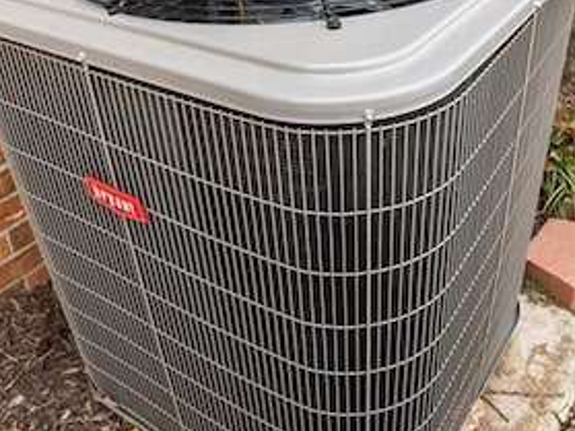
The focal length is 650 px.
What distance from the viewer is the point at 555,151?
7.05 feet

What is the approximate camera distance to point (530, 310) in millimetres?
1839

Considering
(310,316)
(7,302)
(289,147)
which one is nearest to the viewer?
(289,147)

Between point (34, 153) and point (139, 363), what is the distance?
49cm

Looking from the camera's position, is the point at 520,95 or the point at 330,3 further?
the point at 520,95

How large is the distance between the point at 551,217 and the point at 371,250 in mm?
1448

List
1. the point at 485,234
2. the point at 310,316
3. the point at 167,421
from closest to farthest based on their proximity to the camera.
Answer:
the point at 310,316, the point at 485,234, the point at 167,421

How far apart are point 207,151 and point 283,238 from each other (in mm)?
147

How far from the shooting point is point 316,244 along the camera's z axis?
818 millimetres

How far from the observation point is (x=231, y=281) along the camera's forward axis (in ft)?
3.13

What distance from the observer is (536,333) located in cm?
178

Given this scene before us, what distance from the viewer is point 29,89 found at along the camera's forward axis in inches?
39.1

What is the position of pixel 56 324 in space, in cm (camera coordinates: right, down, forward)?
(-61, 28, 173)

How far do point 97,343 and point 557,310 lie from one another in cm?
124

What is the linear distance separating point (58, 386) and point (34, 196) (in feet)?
2.02

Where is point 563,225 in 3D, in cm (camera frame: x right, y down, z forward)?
(84, 3, 199)

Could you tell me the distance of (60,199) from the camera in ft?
3.73

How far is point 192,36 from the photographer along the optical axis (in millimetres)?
809

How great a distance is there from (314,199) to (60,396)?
1101mm

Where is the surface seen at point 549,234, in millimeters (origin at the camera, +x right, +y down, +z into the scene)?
(782, 51, 1967)

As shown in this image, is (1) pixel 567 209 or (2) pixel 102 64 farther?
(1) pixel 567 209

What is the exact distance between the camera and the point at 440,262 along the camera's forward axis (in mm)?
905

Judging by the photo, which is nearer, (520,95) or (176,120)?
(176,120)
